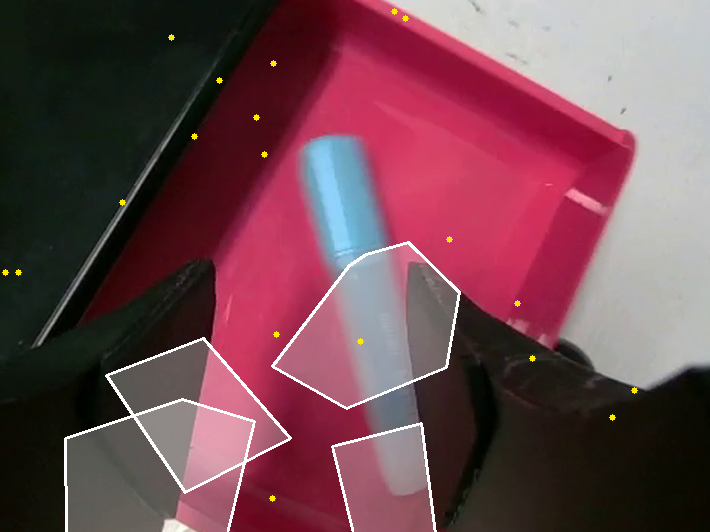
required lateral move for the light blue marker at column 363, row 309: Right
